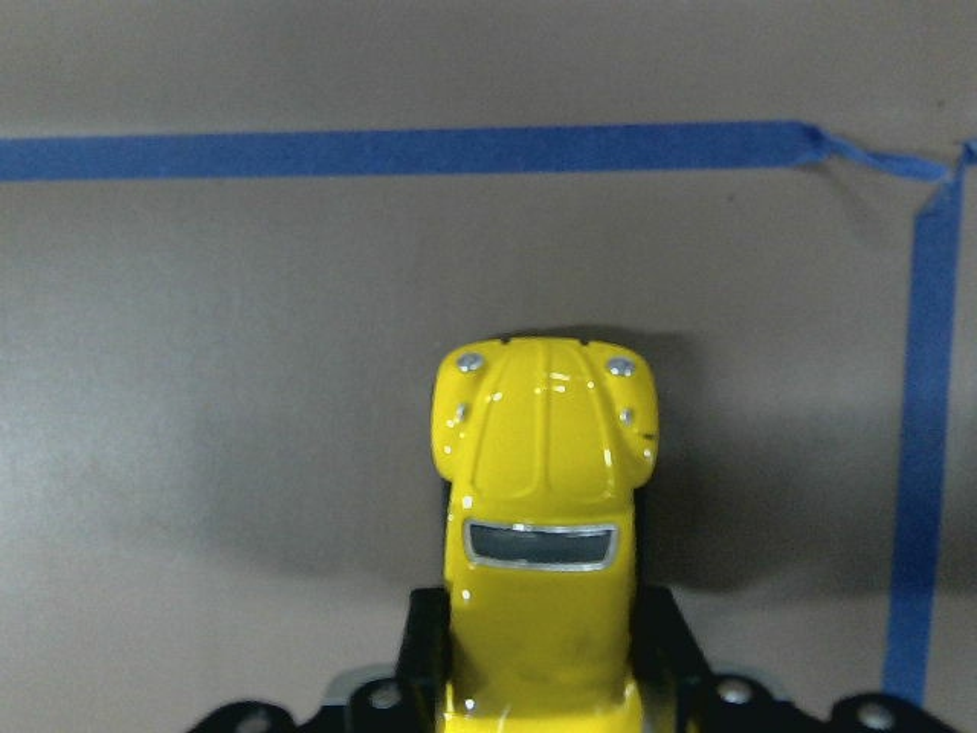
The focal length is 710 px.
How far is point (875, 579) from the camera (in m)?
0.172
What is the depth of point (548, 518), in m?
0.138
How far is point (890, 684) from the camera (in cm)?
17.5
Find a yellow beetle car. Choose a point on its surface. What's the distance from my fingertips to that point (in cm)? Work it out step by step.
Where the fingertips would meet: at (547, 623), depth ≈ 16.0 cm
Yellow beetle car: at (542, 490), depth ≈ 13.9 cm
Forward = object depth − fingertip depth = 13.9 − 16.0 = -2.1 cm
Right of the fingertips ≈ -0.2 cm
Down from the fingertips ≈ -3.4 cm
Distance = √(forward² + right² + down²) = √((-2.1)² + (-0.2)² + (-3.4)²) = 4.0 cm
